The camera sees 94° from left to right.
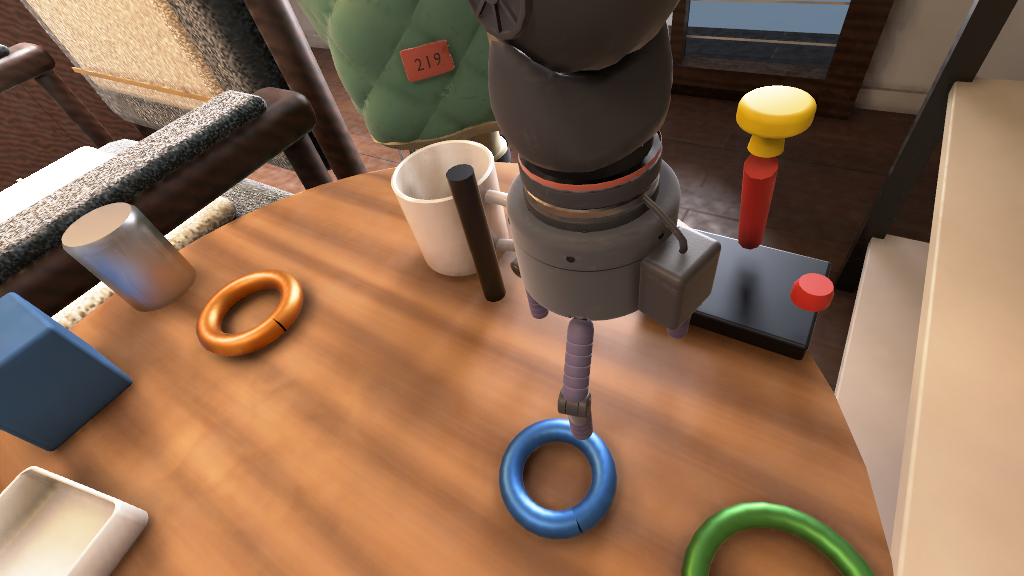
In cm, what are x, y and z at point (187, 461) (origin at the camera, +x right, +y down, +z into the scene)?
(-24.8, 13.3, 36.5)

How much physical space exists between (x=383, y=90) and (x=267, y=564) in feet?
1.91

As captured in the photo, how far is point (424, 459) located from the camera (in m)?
0.34

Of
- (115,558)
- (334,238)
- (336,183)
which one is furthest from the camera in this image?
(336,183)

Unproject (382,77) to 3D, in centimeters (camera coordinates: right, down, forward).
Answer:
(-17.8, -29.0, 65.7)

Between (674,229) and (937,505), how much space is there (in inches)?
19.20

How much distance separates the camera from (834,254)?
4.721 feet

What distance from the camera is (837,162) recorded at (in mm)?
1707

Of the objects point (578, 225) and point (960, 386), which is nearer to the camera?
point (578, 225)

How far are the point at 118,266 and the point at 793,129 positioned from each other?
55.2 cm

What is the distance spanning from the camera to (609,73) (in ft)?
0.57

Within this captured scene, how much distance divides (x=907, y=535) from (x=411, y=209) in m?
0.55

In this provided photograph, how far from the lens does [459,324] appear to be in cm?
41.1

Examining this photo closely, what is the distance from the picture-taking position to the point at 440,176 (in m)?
0.46

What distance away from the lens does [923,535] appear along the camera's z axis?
1.463 ft

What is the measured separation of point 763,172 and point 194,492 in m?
0.44

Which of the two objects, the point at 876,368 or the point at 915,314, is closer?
the point at 876,368

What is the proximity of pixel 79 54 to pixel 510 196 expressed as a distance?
1541 mm

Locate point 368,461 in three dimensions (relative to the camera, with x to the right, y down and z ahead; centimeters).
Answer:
(-10.3, 12.4, 34.1)

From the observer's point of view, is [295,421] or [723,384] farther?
[295,421]

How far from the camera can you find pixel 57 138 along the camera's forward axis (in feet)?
7.40

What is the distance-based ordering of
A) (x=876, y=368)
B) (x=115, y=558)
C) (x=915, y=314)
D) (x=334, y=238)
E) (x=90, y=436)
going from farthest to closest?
(x=915, y=314), (x=876, y=368), (x=334, y=238), (x=90, y=436), (x=115, y=558)

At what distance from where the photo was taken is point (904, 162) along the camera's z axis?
104.2 cm
